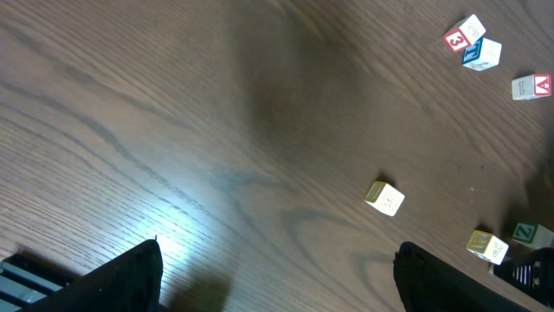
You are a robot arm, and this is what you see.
Right or left: which way to slide the gripper toward the block at pixel (383, 198)?
Right
Along the direction of approach, how far does the block at pixel (383, 198) lie ahead of the tips (cm)?
Around 21.3 centimeters
